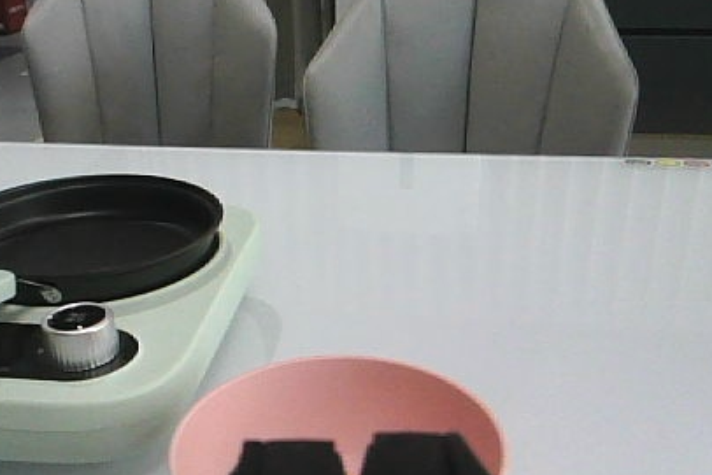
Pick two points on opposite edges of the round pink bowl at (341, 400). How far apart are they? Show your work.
True span ~ 13.0 cm
Edge pixels: (169, 455), (482, 404)
Span in pixels = sqrt((482 - 169)**2 + (455 - 404)**2) = 317 px
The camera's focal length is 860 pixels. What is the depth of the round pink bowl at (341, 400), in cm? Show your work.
Depth = focal length * true span / span in pixels = 860 * 13.0 / 317 = 35.3 cm
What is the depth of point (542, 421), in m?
0.45
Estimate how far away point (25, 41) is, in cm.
166.1
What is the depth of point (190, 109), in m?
1.81
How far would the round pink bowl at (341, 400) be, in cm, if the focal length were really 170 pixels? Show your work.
Depth = focal length * true span / span in pixels = 170 * 13.0 / 317 = 7.0 cm
